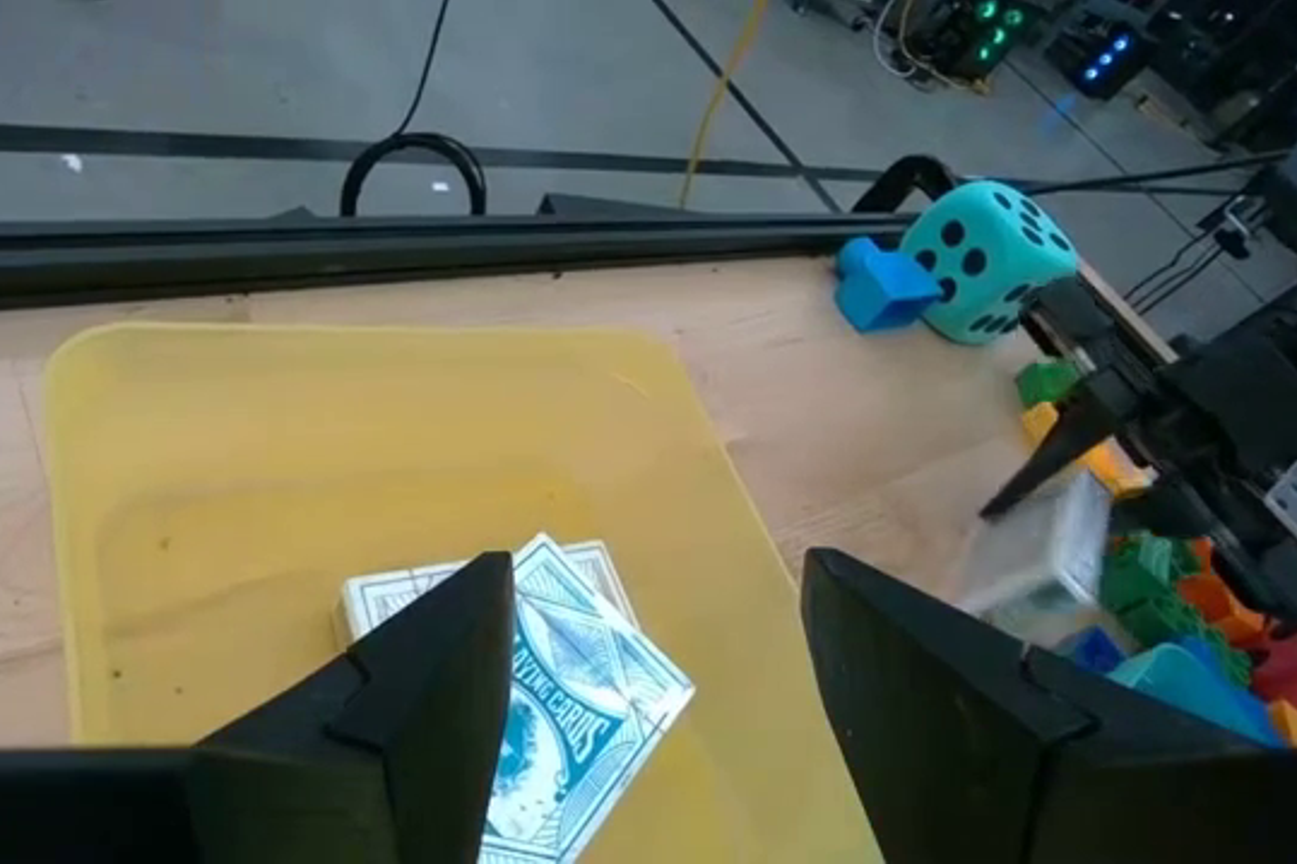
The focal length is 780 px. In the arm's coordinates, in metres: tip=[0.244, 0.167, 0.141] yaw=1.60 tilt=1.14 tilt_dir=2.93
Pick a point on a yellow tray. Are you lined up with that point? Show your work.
Yellow tray: at (287, 410)
Going straight down, the gripper lands at: (367, 840)
Error right in the image ~ -0.054 m
Error up in the image ~ 0.103 m
Image right, in the arm's axes = (cos(yaw), sin(yaw)) = (cos(1.60), sin(1.60)) = (-0.029, 1.000)
Image up, in the arm's axes = (-sin(yaw), cos(yaw)) = (-1.000, -0.029)
Move = error right * image right + error up * image up = -0.054 * (-0.029, 1.000) + 0.103 * (-1.000, -0.029) = (-0.101, -0.057) m
Target = tip + move = (0.244, 0.167) + (-0.101, -0.057) = (0.143, 0.110) m
Length of the move = sqrt((-0.101)**2 + (-0.057)**2) = 0.116 m
Lined up (within 0.02 m)? 0.116 >= 0.02, so no
